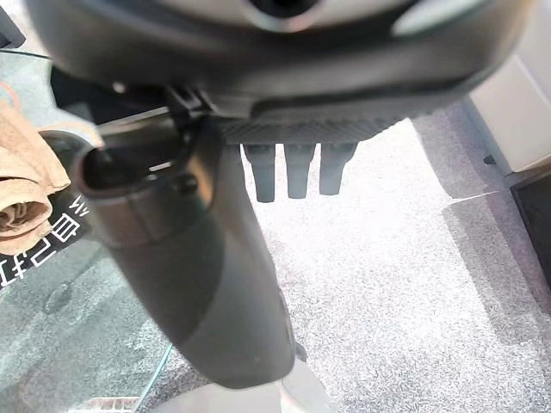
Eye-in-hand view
Of pixel (211, 343) and pixel (72, 368), which has the smaller depth? Answer: pixel (211, 343)
In terms of distance from the camera, by what margin does pixel (403, 368) exceed pixel (289, 131)? A rough figure will do. Answer: 44 cm
Depth to pixel (246, 358), please. A rough figure will do. Answer: 7 cm
Depth estimate for pixel (154, 397), please. A rough figure will do. Answer: 50 cm
From the camera, how far is pixel (40, 206)? A rough figure will do. Answer: 26 cm
Distance, pixel (154, 397) to pixel (211, 343)? A rough figure will do. Answer: 58 cm
